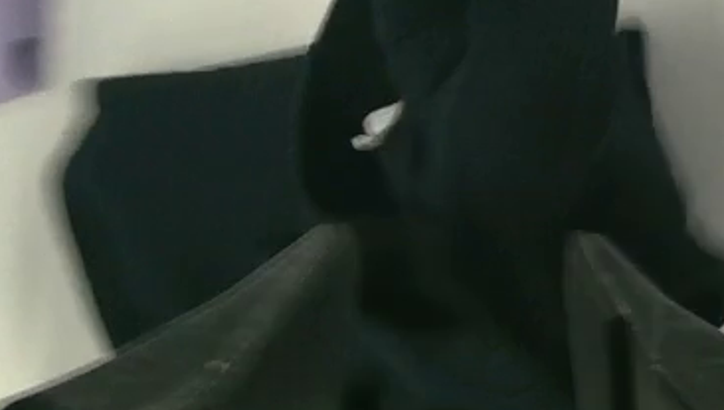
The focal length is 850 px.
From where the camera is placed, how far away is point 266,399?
0.10 meters

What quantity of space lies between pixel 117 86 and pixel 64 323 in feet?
0.55

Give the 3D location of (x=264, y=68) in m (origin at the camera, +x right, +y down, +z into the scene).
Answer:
(-0.052, -0.075, 0.475)

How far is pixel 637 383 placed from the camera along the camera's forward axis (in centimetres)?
8.7

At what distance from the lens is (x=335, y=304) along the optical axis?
5.42 inches

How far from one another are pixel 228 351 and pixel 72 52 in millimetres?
579

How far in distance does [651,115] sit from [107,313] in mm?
353

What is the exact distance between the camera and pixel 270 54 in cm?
48.7

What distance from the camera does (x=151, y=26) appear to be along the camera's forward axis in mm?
568

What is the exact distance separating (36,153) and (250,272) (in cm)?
25.7

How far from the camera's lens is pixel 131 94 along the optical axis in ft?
1.76

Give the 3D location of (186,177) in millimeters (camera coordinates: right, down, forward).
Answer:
(-96, -17, 502)

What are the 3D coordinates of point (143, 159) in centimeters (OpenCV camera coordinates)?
(-12.5, -2.8, 52.2)

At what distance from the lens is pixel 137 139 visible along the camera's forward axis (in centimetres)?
52.7

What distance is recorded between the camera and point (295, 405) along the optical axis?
115 millimetres

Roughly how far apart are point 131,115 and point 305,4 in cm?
13.5

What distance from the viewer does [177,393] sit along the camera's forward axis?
0.08 metres
